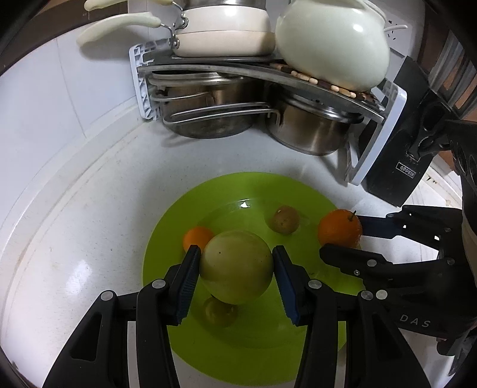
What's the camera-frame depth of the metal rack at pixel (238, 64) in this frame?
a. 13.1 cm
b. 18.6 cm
b. 18.6 cm
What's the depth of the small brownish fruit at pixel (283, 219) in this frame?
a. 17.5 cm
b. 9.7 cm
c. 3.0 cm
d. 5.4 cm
a. 17.5 cm
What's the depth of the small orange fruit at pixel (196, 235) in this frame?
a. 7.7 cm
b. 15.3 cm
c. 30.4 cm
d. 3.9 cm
b. 15.3 cm
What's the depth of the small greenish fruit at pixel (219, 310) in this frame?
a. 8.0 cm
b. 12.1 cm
b. 12.1 cm
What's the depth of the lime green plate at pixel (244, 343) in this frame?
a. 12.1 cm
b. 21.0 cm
a. 12.1 cm
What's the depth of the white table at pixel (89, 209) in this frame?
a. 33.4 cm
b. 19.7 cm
b. 19.7 cm
